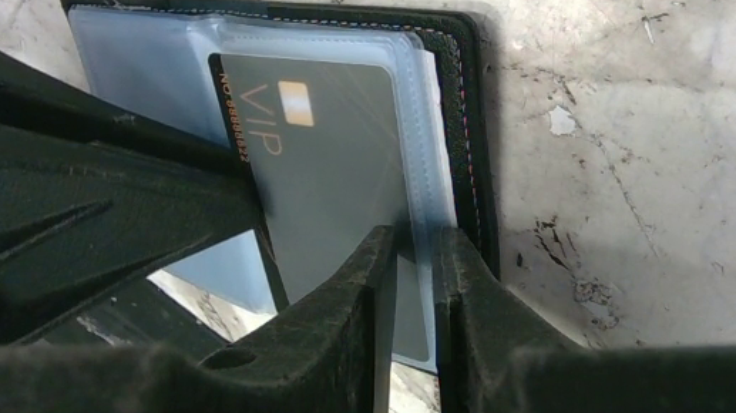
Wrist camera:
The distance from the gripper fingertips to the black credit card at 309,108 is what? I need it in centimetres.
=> About 4.0 cm.
